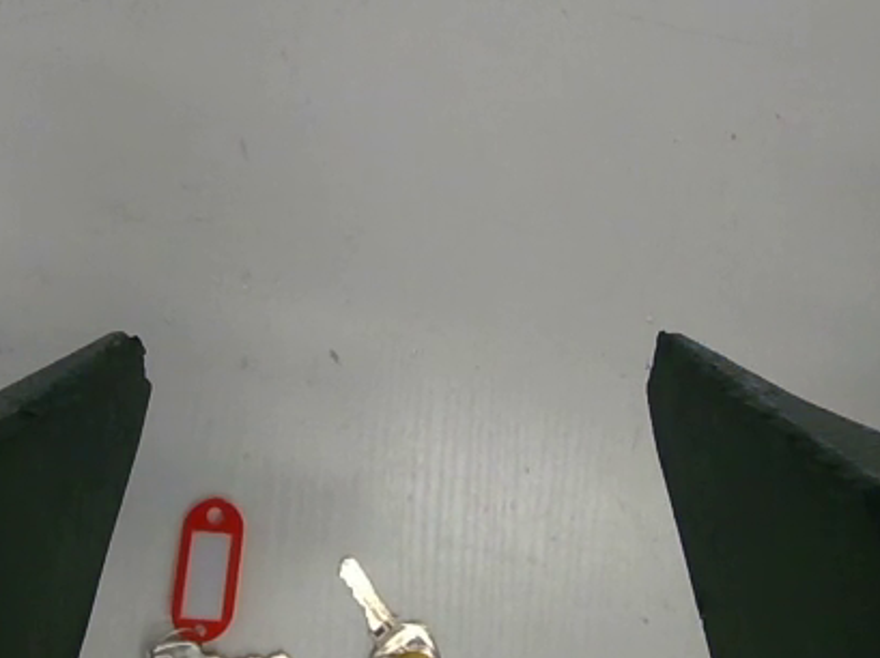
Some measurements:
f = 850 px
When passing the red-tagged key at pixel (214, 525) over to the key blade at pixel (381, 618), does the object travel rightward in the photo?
Yes.

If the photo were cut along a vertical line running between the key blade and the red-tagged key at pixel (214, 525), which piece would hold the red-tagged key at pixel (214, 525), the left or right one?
Left.

